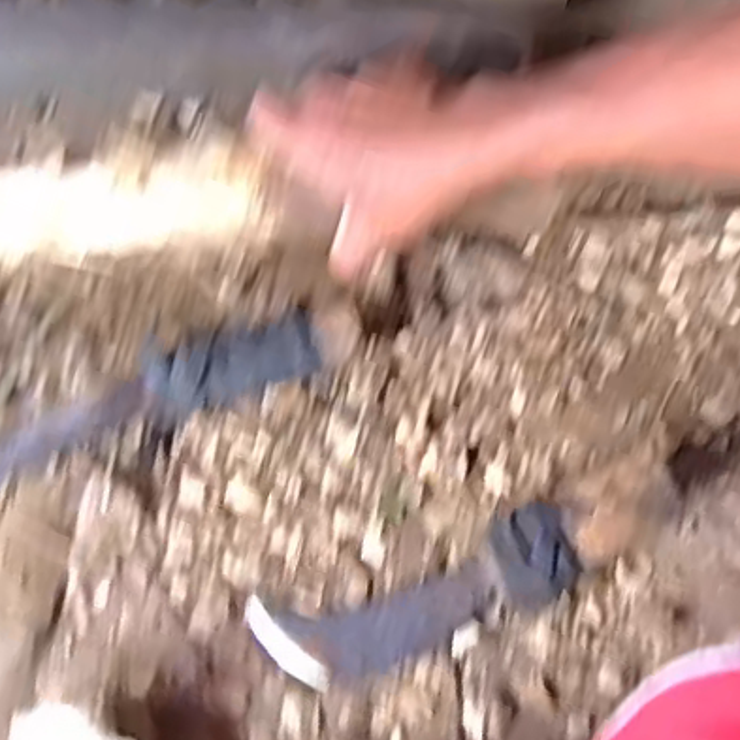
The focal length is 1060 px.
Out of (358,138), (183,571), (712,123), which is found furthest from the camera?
(183,571)

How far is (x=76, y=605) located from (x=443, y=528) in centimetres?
21.3

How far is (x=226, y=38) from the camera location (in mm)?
606

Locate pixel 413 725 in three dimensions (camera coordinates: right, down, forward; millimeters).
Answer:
(24, 198, 575)

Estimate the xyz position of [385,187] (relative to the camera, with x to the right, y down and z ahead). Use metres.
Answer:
(0.007, -0.089, 0.527)

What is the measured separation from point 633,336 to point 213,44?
29.7 cm

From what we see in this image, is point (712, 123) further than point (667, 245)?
No

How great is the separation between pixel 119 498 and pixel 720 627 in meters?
0.35

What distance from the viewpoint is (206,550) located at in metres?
0.60

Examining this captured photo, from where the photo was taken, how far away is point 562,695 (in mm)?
577

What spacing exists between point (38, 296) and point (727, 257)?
41.3cm

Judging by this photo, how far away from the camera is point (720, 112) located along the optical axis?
1.407 ft

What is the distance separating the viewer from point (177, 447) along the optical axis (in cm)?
61.2

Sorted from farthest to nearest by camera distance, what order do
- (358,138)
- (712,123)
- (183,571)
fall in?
(183,571)
(358,138)
(712,123)

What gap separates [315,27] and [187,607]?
0.33m

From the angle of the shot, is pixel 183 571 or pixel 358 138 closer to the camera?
pixel 358 138

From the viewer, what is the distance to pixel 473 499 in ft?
1.99

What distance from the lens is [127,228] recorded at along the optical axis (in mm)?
608

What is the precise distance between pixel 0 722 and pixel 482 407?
1.062 feet

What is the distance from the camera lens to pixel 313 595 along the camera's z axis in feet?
1.95

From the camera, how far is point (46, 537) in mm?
592

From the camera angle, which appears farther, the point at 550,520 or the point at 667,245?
the point at 667,245

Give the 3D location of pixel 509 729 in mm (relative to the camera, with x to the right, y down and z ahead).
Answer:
(77, 198, 570)
